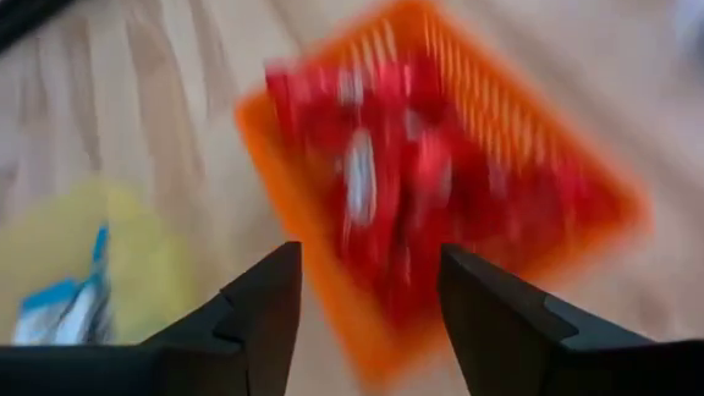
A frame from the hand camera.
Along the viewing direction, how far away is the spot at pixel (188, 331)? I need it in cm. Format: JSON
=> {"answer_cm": 6.0}
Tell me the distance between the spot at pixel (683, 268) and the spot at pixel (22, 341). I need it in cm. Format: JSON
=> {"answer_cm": 34.5}
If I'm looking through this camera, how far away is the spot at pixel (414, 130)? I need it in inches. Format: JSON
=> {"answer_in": 7.0}
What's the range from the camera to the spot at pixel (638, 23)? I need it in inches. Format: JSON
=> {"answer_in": 8.5}
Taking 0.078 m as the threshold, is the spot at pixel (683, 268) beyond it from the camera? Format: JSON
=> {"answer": true}
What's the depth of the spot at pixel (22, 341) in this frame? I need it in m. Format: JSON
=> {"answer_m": 0.230}
